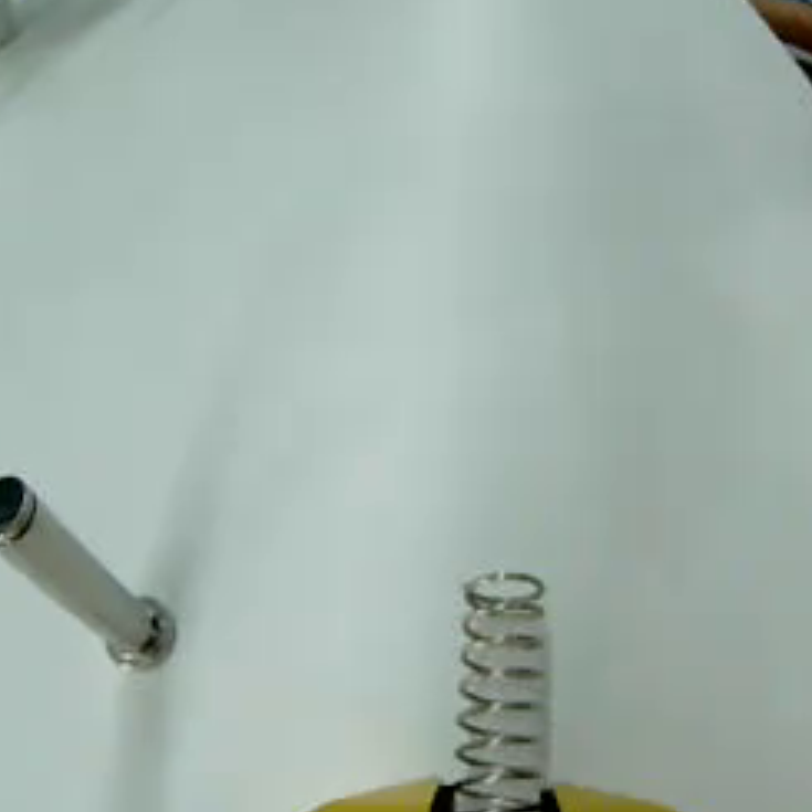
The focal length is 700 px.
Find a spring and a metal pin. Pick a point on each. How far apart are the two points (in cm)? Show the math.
Spring: at (498, 780), depth ≈ 12.0 cm
Metal pin: at (11, 522), depth ≈ 9.1 cm
Difference in the image plane ≈ 9.0 cm
Depth difference = 12.0 - 9.1 = 2.9 cm
Distance = √(difference in the image plane² + depth difference²) = √(9.0² + 2.9²) = 9.5 cm
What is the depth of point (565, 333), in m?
0.19
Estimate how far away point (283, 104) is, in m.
0.26
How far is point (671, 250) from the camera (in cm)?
20.6
